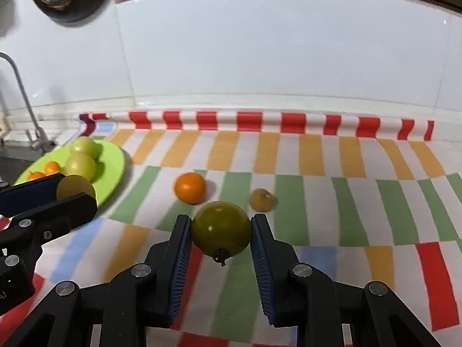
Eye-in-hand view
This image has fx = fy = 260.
- If the two vertical halves of the frame changed places, would the part of the striped cloth @ x=367, y=208 be found to the right of the centre line?
- no
- If the green plate @ x=111, y=161 is the target, which direction of camera turn would worsen the aim, left or right?
- right
- Does reaching the green tomato @ x=85, y=146 with the camera take a longer move than reaching the green fruit @ x=220, y=227?
- yes
- Which way would you flick the green tomato @ x=85, y=146, right or left from the camera's view, to widen its gap to the green fruit @ x=220, y=227?
- left
- In a mirror-image copy of the picture, is the green tomato @ x=85, y=146 farther right than the green fruit @ x=220, y=227?
- yes
